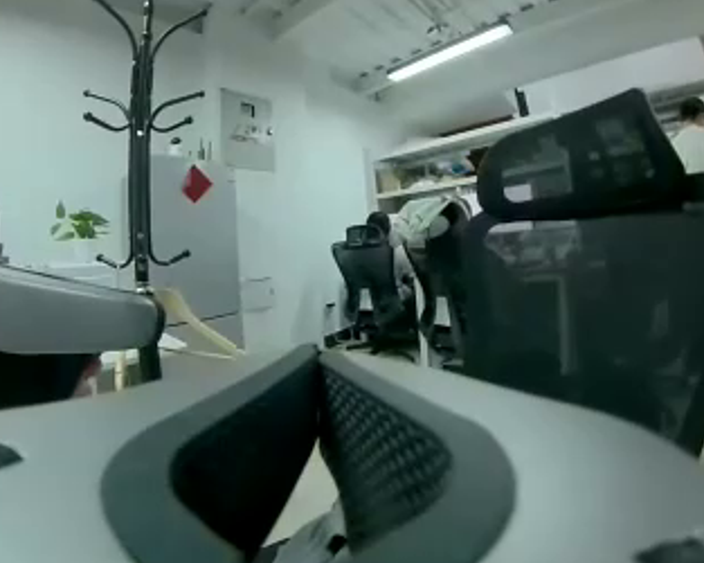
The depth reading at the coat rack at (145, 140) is 65 centimetres.
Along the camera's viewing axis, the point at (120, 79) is 157 centimetres out.
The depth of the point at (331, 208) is 305 centimetres.
